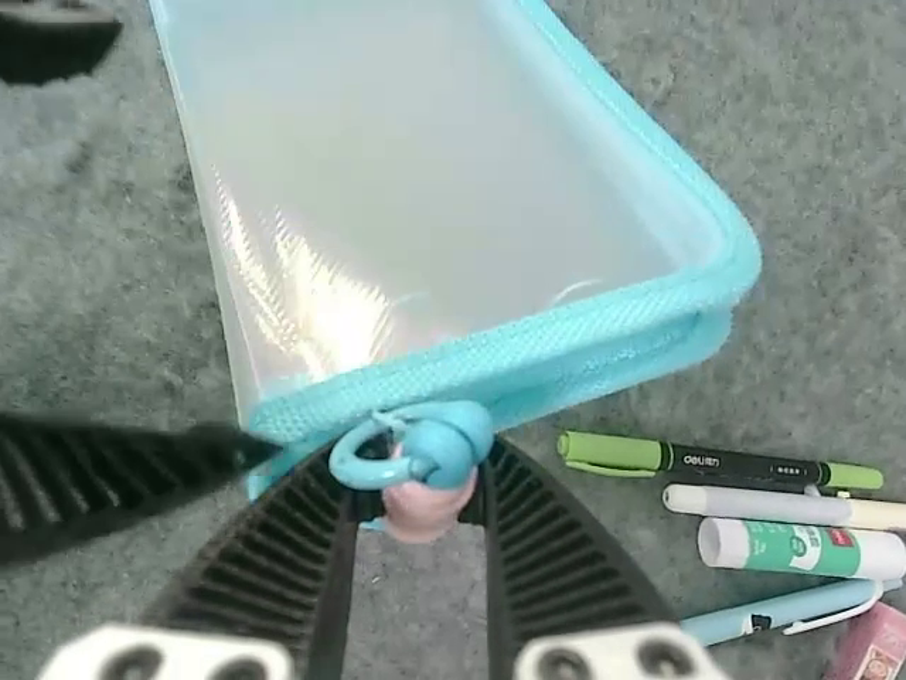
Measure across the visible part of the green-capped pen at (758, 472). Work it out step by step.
Actual size ≈ 14.3 cm
Edge pixels: (558, 449), (879, 487)
Size in pixels = √((879 − 558)² + (487 − 449)²) = 323 px
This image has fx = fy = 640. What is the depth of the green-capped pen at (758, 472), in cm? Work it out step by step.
Depth = focal length × actual size ÷ size in pixels = 640 × 14.3 ÷ 323 = 28.3 cm
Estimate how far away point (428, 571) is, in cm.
25.5
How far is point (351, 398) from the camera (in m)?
0.135
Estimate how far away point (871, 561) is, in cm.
26.5
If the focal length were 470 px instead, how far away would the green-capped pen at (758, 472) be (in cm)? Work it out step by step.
Depth = focal length × actual size ÷ size in pixels = 470 × 14.3 ÷ 323 = 20.8 cm
